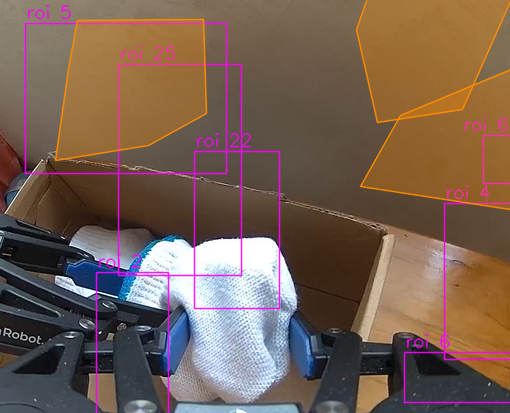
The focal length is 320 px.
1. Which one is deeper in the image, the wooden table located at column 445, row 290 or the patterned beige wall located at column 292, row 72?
patterned beige wall
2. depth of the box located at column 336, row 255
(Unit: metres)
0.174
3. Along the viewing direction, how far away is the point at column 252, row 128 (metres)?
0.476
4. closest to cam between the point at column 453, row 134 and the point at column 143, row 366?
point at column 143, row 366
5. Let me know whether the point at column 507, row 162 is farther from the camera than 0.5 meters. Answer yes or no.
no
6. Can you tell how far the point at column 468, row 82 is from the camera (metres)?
0.276
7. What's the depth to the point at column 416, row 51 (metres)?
0.280
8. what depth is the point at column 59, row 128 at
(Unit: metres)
0.675
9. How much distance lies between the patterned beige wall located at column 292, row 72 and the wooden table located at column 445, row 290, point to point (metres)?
0.291
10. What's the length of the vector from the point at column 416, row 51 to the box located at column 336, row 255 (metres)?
0.252
